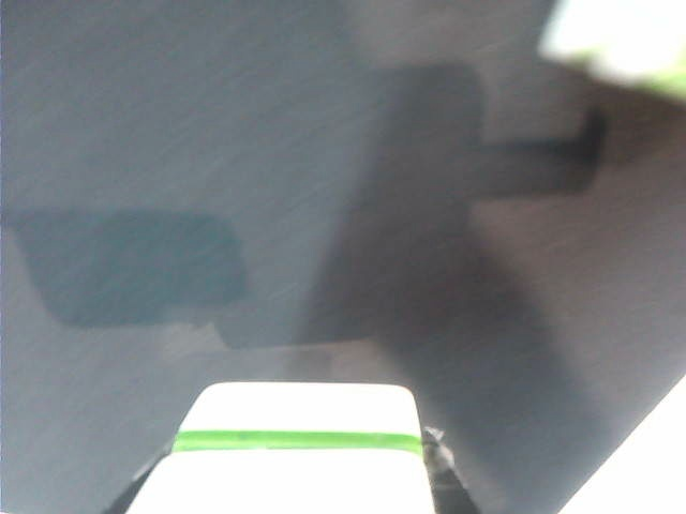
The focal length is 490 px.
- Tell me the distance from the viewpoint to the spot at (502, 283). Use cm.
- 14.7 centimeters
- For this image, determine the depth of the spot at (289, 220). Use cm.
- 13.1 centimeters
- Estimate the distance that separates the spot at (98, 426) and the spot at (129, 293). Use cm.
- 5.0 centimeters
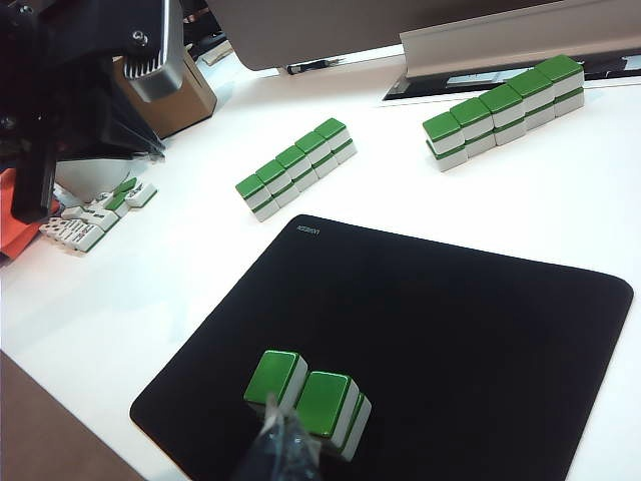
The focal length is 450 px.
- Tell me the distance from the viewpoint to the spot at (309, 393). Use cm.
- 32.6 centimeters
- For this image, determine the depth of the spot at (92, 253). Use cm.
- 74.8 centimeters
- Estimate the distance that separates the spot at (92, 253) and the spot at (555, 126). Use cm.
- 69.2 centimeters
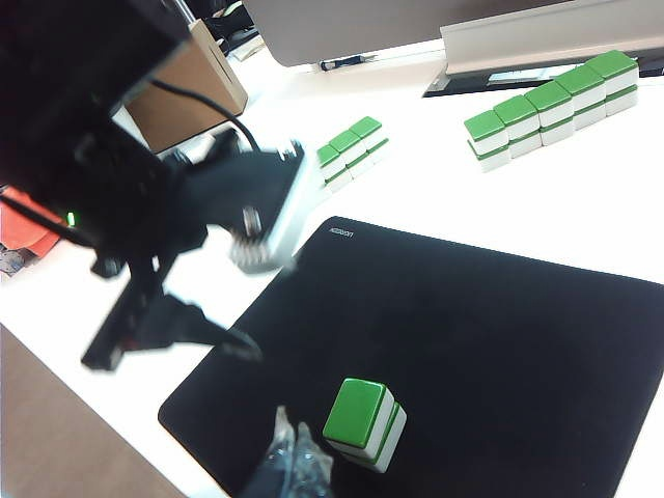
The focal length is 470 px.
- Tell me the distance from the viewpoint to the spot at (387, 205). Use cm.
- 53.9 centimeters
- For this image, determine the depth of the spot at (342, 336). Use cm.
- 42.4 centimeters
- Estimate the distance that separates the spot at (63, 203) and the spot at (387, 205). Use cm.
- 36.8 centimeters
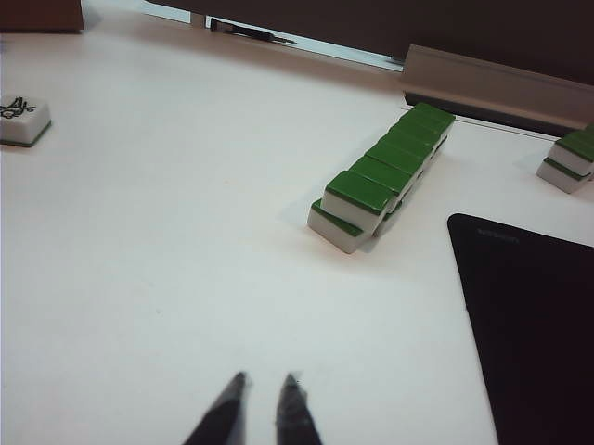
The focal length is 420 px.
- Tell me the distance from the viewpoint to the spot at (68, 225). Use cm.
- 27.9 centimeters
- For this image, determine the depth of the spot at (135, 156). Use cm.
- 35.6 centimeters
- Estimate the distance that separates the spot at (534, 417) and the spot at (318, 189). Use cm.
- 22.7 centimeters
